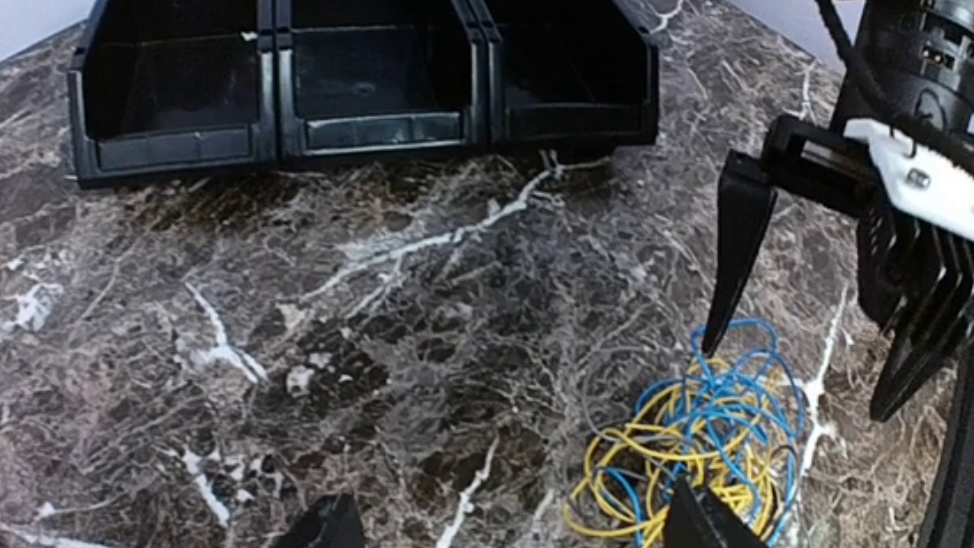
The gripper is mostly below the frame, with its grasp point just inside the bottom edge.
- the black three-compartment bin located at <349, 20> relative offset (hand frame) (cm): left by 12, up by 3, forward by 40
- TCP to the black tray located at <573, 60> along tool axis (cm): 42
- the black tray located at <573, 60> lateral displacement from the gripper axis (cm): right by 5
